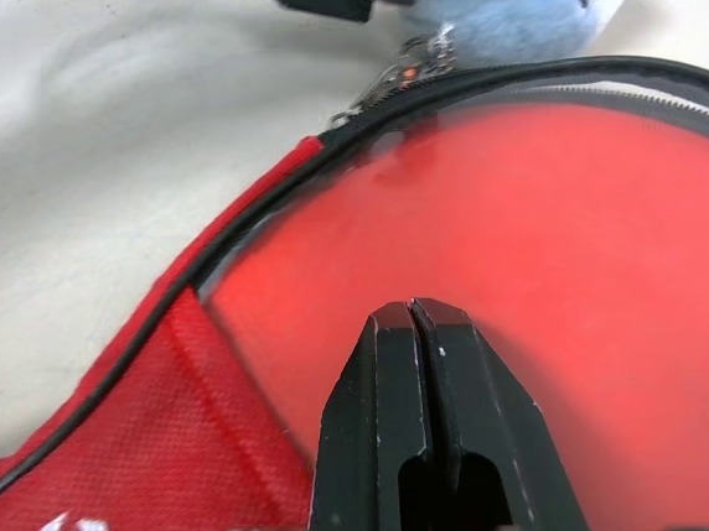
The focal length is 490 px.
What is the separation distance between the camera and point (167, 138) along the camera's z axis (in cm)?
16.1

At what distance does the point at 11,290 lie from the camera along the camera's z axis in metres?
0.136

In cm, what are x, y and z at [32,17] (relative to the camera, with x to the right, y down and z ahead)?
(-13.7, -10.6, 20.7)

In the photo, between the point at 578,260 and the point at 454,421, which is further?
the point at 578,260

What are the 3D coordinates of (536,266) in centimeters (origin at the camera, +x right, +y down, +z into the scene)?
(4.0, 0.0, 10.7)

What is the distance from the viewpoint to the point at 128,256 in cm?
13.8

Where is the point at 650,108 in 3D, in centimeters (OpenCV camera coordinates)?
(7.4, -4.0, 12.2)

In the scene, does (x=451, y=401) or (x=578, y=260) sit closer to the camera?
(x=451, y=401)

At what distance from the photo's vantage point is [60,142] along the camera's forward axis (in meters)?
0.166

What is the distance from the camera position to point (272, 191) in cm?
12.1

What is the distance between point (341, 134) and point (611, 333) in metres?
0.077

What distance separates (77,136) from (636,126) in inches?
6.76

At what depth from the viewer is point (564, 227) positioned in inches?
4.33

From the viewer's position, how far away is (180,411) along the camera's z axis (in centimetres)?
9.9

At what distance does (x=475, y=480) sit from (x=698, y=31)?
0.166 metres

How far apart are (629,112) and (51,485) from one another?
155 millimetres

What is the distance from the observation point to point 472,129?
12.6 centimetres

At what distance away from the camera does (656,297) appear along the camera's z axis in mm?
99

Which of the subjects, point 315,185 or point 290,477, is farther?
point 315,185

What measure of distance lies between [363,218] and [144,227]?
68mm

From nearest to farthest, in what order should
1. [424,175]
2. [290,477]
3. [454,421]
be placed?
[454,421] < [290,477] < [424,175]

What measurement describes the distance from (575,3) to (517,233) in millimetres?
66

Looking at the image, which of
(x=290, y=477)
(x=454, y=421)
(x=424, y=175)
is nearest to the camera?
(x=454, y=421)
